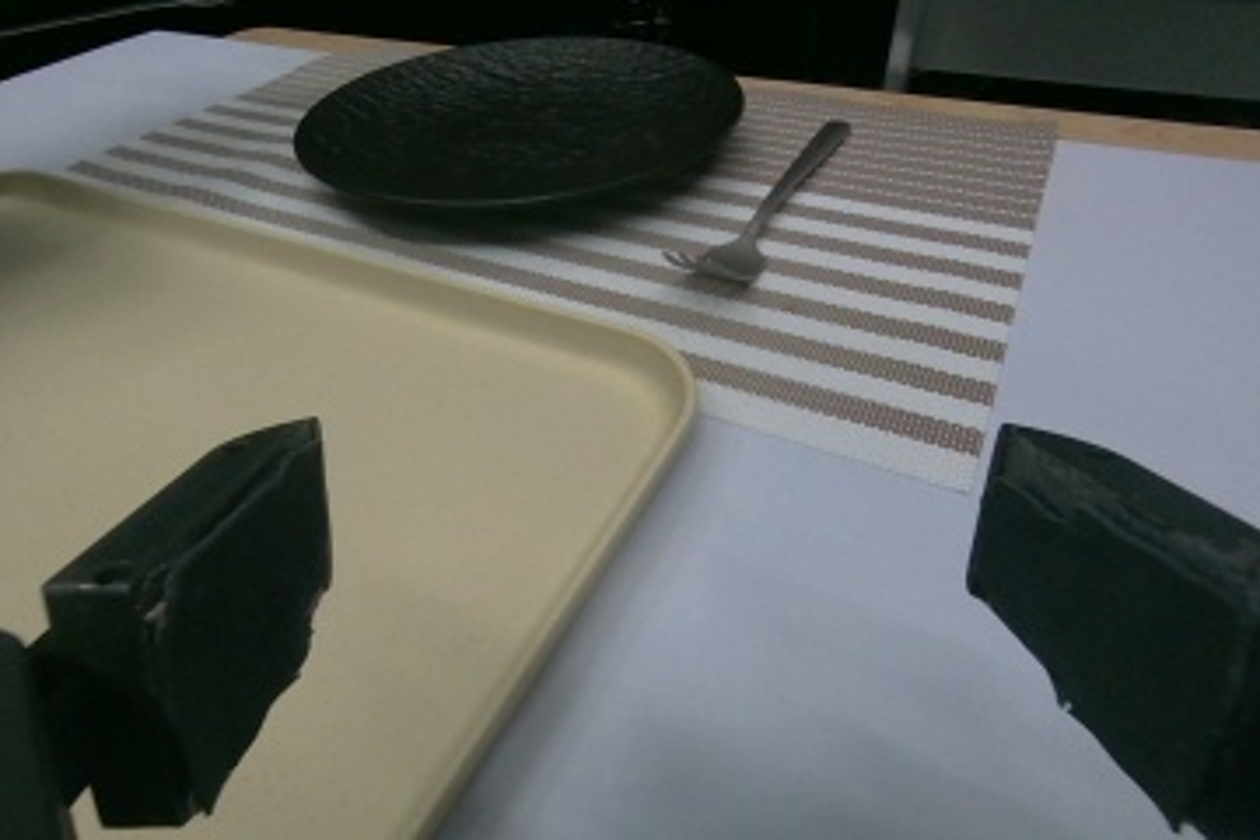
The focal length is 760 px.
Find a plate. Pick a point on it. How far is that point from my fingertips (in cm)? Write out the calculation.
Where the fingertips would meet: pixel (632, 463), depth ≈ 11.2 cm
Plate: pixel (523, 117), depth ≈ 38.4 cm
Forward = object depth - fingertip depth = 38.4 - 11.2 = 27.2 cm
Right of the fingertips ≈ -3.4 cm
Down from the fingertips ≈ -15.9 cm
Straight-line distance = √(forward² + right² + down²) = √(27.2² + (-3.4)² + (-15.9)²) = 31.7 cm
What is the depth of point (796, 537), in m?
0.187
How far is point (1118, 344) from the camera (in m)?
0.233
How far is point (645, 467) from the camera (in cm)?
19.2
